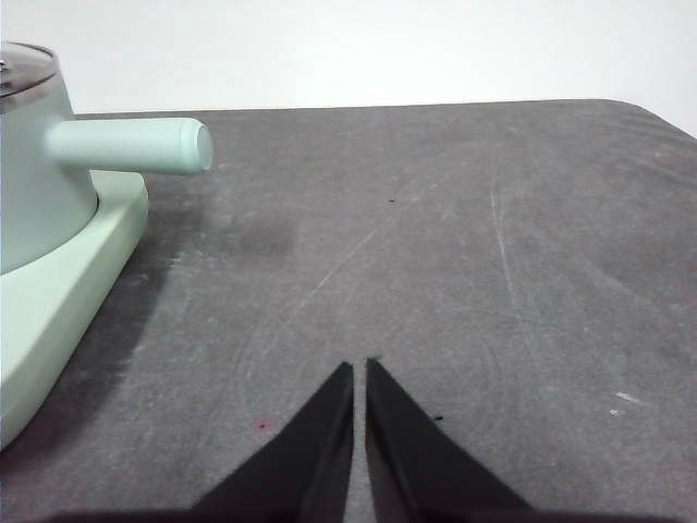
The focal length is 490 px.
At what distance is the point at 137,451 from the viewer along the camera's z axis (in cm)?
23.7

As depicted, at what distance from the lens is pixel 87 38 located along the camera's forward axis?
625mm

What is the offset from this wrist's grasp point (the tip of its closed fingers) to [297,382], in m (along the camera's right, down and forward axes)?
(-0.034, 0.039, 0.150)

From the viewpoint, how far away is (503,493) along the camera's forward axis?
0.07m

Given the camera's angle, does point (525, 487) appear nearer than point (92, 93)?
Yes

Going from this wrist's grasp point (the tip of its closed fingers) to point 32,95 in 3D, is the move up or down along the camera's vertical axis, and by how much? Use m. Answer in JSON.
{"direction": "up", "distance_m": 0.115}

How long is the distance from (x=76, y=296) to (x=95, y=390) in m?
0.05

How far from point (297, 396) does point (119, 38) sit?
1.885 ft

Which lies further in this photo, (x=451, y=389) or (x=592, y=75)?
(x=592, y=75)

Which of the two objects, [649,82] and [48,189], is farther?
[649,82]

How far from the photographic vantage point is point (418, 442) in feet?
0.27

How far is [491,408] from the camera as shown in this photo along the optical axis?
258mm

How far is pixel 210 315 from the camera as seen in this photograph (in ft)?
1.05

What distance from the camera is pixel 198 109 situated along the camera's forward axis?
0.68m

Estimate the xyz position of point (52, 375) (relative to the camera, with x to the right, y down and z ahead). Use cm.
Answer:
(-14.8, 5.6, 24.0)

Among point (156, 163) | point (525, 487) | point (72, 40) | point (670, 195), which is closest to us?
point (525, 487)

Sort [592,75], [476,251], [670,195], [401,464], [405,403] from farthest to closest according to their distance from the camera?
[592,75], [670,195], [476,251], [405,403], [401,464]

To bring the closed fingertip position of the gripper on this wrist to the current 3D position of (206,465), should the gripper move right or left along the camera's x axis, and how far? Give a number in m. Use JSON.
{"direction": "left", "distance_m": 0.072}

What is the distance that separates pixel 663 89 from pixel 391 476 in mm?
798

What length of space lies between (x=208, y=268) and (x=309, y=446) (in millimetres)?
302

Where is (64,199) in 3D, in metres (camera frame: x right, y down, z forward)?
(-0.168, -0.035, 0.285)

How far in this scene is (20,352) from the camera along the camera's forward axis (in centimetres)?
21.7

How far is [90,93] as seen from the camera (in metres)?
0.66

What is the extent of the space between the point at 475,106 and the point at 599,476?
22.50 inches

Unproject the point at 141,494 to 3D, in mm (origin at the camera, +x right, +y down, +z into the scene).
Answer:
(-96, 104, 220)

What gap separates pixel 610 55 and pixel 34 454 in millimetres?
759

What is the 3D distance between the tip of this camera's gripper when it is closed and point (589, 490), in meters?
0.16
